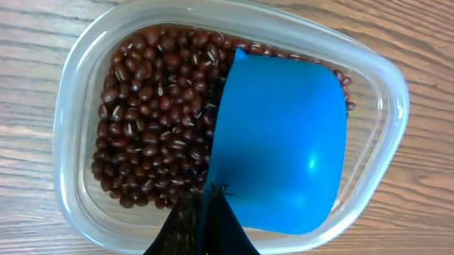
**open gripper how much for the small blue scoop?
A) 5.1 cm B) 2.9 cm C) 1.7 cm D) 8.9 cm**
A

